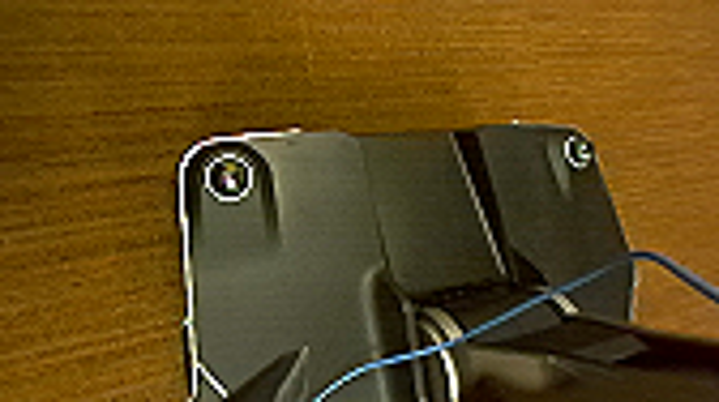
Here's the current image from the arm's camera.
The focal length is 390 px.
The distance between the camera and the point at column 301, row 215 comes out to 468 mm.
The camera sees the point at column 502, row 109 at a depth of 939 mm.
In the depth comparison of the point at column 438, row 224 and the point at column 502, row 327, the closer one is the point at column 502, row 327.
